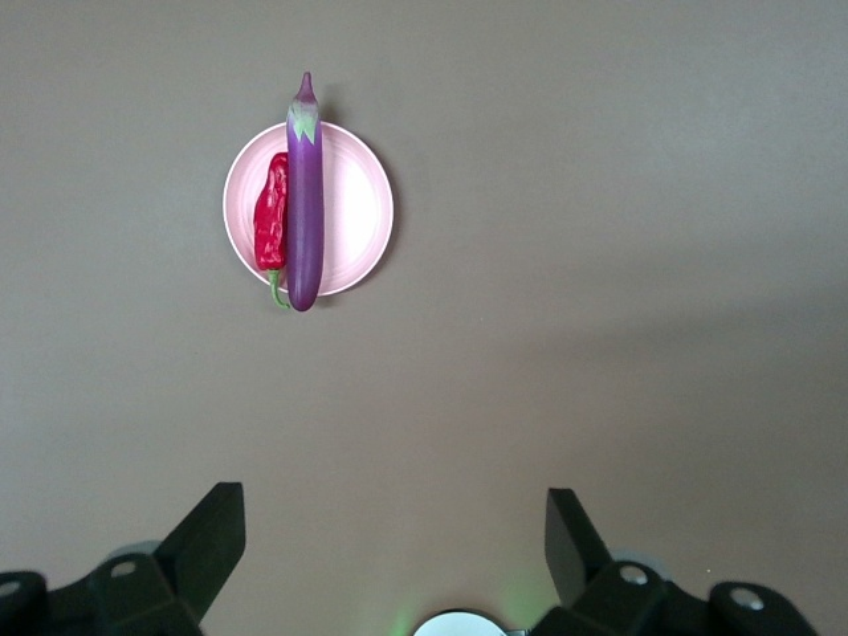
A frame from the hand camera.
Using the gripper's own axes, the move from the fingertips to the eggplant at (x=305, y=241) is 5 inches to the left, 5 inches up and 16 inches forward.
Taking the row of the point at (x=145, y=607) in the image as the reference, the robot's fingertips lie above it.
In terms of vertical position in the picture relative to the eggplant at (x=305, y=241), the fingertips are further down.
